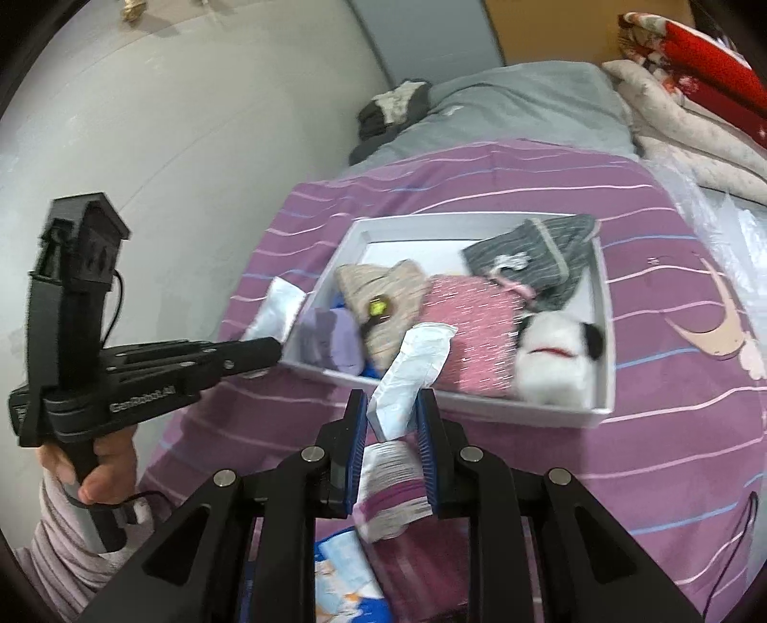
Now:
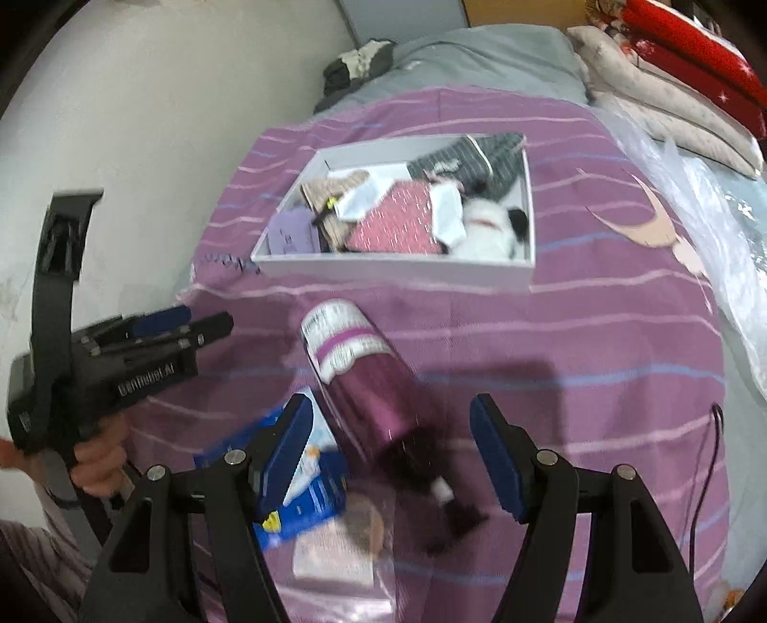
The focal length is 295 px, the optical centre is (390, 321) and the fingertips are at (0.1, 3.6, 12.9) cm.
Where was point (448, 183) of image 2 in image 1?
[513, 289]
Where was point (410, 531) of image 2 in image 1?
out of view
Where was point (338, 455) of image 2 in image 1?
[381, 603]
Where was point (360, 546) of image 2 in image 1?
out of view
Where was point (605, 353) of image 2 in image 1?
[663, 501]
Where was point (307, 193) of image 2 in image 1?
[347, 283]
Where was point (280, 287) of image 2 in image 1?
[315, 399]
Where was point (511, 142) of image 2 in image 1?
[585, 230]
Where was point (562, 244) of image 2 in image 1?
[636, 363]
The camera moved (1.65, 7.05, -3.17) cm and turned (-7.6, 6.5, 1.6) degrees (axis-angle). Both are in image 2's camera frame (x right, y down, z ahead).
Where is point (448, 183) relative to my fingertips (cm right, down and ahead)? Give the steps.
Same point in image 1: (513, 289)
Lens distortion: too large to triangulate
Depth ≈ 23.7 cm
Right of the camera ≈ 5.2 cm
Down from the camera ≈ -12.2 cm
Offset = (right, down, depth) - fingertips = (5.2, -12.2, 23.7) - (0.1, 3.6, 12.9) = (5.1, -15.8, 10.8) cm
Between the fingers? no
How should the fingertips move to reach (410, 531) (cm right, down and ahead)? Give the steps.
Same point in image 1: out of view, so can't triangulate
Depth ≈ 13.7 cm
Right of the camera ≈ 1.1 cm
Down from the camera ≈ 12.0 cm
Offset = (right, down, depth) - fingertips = (1.1, 12.0, 13.7) - (0.1, 3.6, 12.9) = (1.0, 8.4, 0.8) cm
Between the fingers? no
